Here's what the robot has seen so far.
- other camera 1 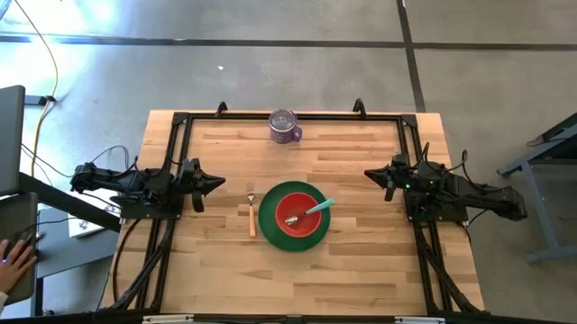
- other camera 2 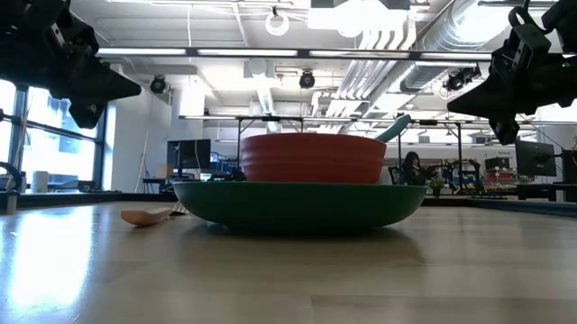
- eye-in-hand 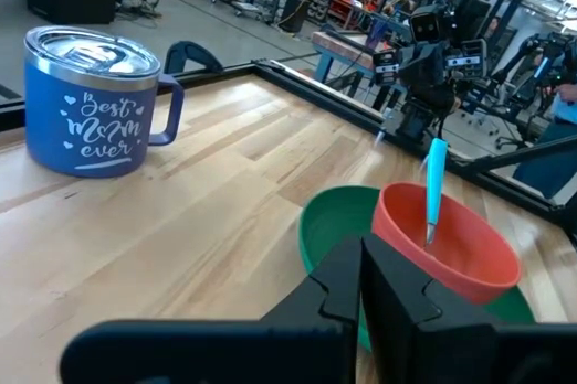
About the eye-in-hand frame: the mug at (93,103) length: 5.4 in.
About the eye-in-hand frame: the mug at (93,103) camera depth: 11.6 in.
